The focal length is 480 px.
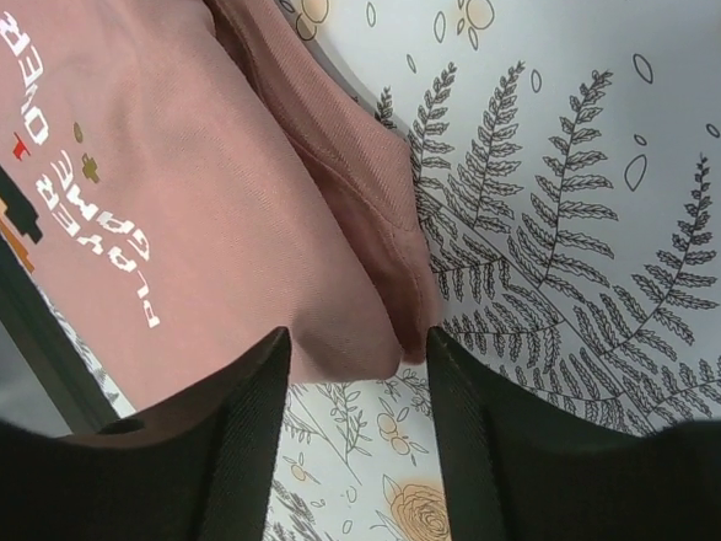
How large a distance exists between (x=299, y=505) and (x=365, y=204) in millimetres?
181

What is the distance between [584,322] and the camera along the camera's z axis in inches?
5.15

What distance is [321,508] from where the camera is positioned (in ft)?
0.790

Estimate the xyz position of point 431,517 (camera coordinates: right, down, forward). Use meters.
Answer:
(0.029, 0.101, 0.195)

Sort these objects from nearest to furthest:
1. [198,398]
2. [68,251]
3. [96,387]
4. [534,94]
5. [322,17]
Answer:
[198,398], [534,94], [322,17], [68,251], [96,387]

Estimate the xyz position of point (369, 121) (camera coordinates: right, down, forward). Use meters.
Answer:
(0.002, -0.043, 0.140)

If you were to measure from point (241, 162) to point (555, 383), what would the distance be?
111mm

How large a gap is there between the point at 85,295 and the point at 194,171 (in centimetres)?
12.7

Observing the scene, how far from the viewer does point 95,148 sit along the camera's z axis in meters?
0.167

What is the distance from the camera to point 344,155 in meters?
0.146

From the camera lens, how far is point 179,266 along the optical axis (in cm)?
18.4

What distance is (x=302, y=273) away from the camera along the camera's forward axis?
0.139 meters

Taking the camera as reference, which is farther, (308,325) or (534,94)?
(308,325)

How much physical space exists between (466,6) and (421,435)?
0.467 ft

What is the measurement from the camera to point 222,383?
0.319ft

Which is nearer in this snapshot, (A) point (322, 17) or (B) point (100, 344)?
(A) point (322, 17)

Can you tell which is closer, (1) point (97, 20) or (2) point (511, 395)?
(2) point (511, 395)

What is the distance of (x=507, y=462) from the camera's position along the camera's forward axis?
0.211 ft

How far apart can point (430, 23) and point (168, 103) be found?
0.247 feet

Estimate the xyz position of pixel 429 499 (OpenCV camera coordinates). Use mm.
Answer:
(28, 92, 192)

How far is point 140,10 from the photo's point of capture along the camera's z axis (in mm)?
125

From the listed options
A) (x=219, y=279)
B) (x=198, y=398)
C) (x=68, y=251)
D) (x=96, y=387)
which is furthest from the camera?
(x=96, y=387)
